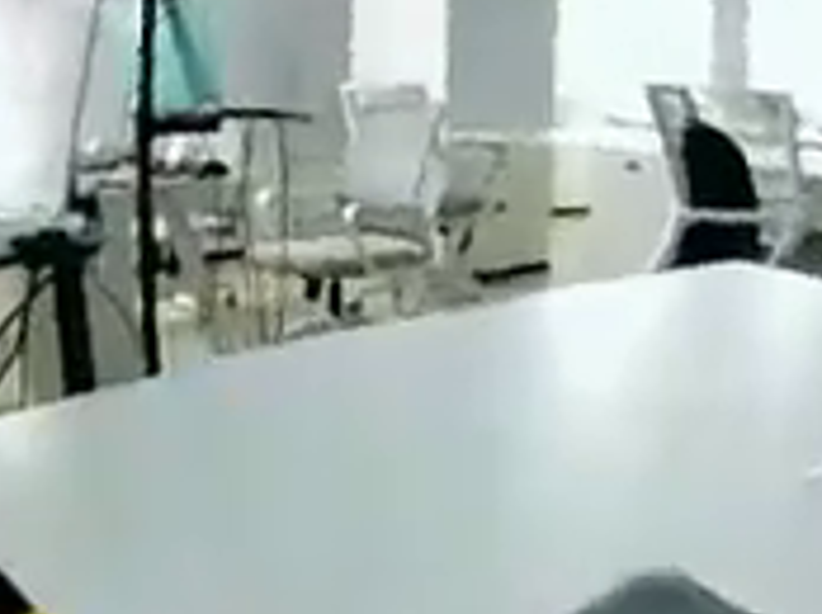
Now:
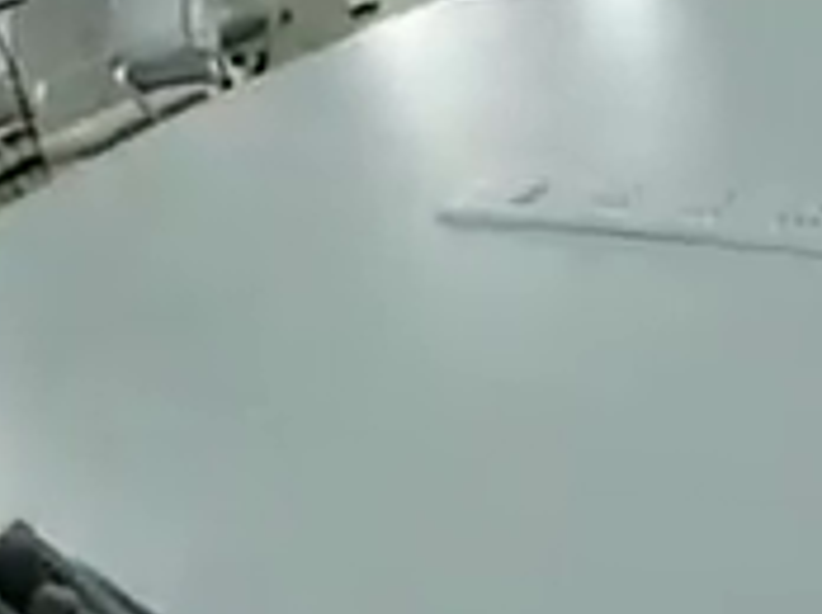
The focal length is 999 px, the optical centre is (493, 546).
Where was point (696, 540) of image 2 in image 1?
out of view
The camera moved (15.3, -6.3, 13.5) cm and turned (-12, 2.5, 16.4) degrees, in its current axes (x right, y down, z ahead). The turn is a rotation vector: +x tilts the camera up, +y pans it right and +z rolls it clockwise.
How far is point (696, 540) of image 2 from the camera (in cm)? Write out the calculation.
Match in image 1: out of view, so can't triangulate
Estimated depth: about 23.5 cm
